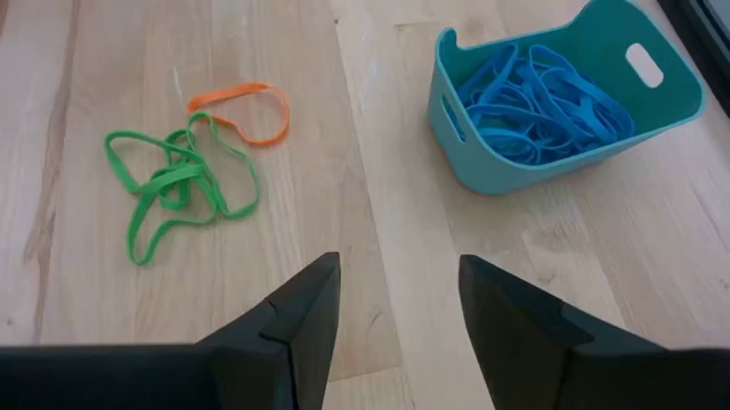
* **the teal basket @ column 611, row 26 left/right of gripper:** right
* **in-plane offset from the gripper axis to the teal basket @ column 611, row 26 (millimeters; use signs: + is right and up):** [158, 83]
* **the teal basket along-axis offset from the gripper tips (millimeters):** 184
